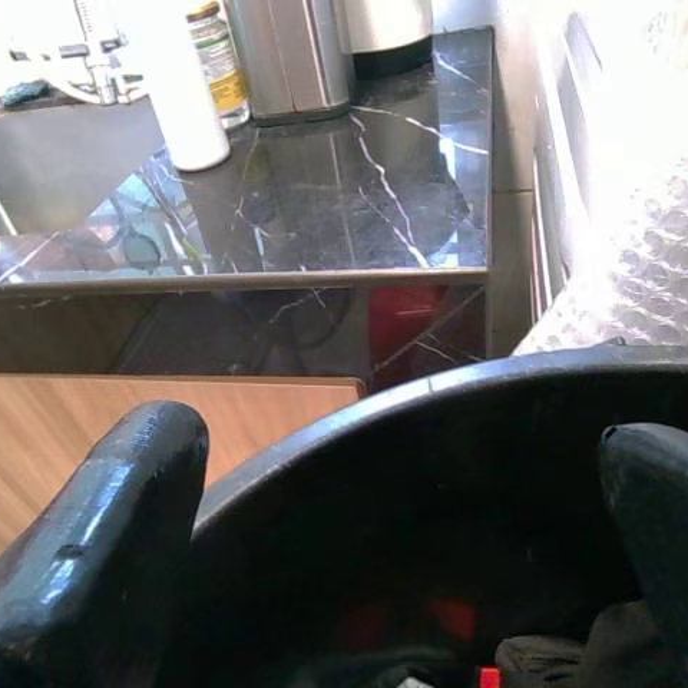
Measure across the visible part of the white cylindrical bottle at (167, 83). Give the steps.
Physical size: about 5.5 cm
Edge pixels: (147, 90), (204, 72)
Size in pixels = sqrt((204 - 147)^2 + (90 - 72)^2) = 60 px
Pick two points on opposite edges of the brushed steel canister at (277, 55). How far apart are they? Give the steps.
Physical size: about 10.0 cm
Edge pixels: (241, 65), (337, 41)
Size in pixels = sqrt((337 - 241)^2 + (65 - 41)^2) = 99 px
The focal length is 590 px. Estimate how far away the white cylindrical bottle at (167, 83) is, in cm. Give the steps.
Depth = focal length * physical size / size in pixels = 590 * 5.5 / 60 = 54.1 cm
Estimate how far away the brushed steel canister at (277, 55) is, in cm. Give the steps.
Depth = focal length * physical size / size in pixels = 590 * 10.0 / 99 = 59.6 cm
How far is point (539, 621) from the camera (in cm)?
23.6
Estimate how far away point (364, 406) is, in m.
0.171
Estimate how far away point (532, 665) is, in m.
0.236
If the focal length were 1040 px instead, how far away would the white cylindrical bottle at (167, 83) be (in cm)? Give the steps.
Depth = focal length * physical size / size in pixels = 1040 * 5.5 / 60 = 95.3 cm
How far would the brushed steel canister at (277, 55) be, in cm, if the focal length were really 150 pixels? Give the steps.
Depth = focal length * physical size / size in pixels = 150 * 10.0 / 99 = 15.2 cm
